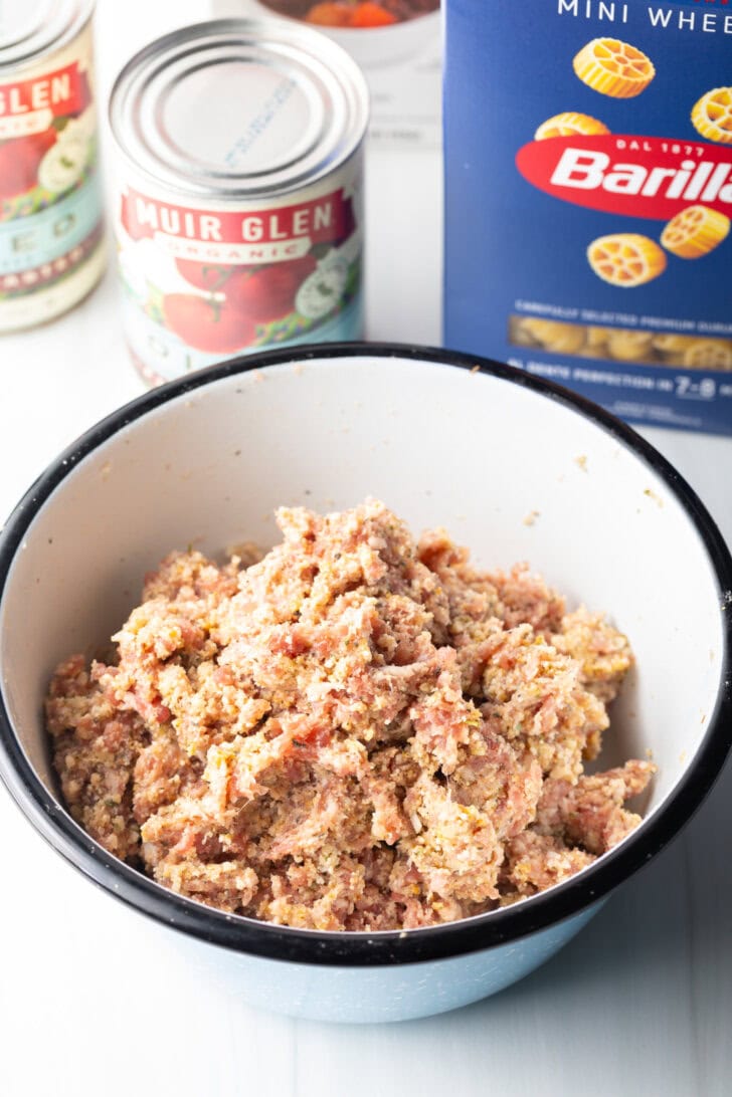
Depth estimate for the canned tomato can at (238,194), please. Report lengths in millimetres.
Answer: 648 millimetres
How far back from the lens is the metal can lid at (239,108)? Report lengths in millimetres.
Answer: 675 millimetres
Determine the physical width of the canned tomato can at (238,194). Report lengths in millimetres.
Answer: 73 millimetres
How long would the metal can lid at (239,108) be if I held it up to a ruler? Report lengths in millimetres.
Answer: 77 millimetres
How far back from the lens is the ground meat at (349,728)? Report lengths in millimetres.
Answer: 549 millimetres
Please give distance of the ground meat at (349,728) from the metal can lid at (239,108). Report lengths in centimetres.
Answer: 21.9 centimetres
